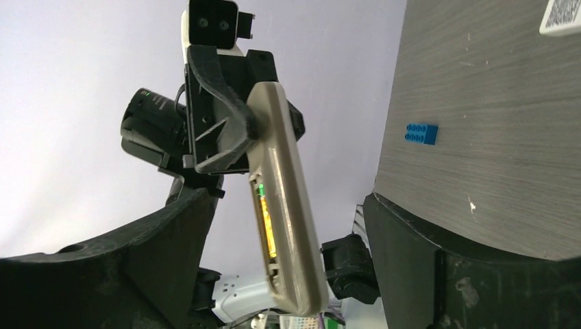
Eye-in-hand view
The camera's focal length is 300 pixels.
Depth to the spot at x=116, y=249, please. Approximately 7.6 centimetres.
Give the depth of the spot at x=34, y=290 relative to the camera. 5.0 centimetres.
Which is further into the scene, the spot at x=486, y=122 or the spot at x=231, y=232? My answer is the spot at x=231, y=232.
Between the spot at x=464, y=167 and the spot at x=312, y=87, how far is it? Estimated: 43.2 centimetres.
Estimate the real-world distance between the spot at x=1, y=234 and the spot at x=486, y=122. approx 101.7 centimetres
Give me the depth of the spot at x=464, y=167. 39.8 centimetres.
